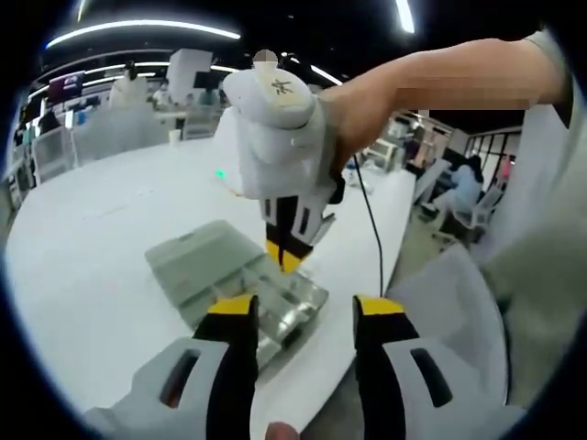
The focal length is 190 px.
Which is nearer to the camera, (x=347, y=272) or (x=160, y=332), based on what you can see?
(x=160, y=332)

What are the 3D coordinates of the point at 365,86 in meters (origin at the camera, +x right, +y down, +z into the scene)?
(0.049, -0.099, 0.123)

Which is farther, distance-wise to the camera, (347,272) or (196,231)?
(347,272)

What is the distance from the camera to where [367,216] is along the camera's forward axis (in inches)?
22.57

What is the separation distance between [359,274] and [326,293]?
0.137 metres

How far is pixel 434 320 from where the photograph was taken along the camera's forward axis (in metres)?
0.195

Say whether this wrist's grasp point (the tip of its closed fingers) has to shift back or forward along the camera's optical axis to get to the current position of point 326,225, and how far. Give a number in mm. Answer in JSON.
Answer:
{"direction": "forward", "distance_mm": 45}

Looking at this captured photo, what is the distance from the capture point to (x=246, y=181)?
0.101 m

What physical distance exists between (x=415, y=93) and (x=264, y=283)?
27.1cm

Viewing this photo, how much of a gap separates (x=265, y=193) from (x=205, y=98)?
417.6 cm

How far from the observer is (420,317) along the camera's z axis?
220 mm

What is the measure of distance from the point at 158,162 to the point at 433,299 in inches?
36.54

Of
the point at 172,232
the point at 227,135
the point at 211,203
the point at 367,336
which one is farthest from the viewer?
the point at 211,203

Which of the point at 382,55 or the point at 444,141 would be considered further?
the point at 444,141

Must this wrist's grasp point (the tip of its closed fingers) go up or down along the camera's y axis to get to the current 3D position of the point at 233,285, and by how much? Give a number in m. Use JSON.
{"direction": "down", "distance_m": 0.050}

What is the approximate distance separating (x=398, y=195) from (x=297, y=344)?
82.3cm

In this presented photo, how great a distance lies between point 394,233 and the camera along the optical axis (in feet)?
1.731

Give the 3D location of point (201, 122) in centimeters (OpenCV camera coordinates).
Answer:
(-152.3, -137.6, 242.9)

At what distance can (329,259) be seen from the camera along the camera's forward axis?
37.6 cm

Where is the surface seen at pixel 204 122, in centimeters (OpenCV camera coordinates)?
(-149.0, -139.7, 248.9)

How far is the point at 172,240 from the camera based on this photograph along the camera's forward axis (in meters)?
0.264

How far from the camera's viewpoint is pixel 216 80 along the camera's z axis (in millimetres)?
3051

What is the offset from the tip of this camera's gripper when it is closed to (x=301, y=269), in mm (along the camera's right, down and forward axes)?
(1, 50, 213)

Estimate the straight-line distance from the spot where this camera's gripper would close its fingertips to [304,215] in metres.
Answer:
0.064

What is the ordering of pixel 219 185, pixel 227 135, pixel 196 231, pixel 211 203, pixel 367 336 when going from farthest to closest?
pixel 219 185 > pixel 211 203 > pixel 196 231 > pixel 227 135 > pixel 367 336

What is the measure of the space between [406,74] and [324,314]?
1.022 ft

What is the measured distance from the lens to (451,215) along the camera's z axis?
2153mm
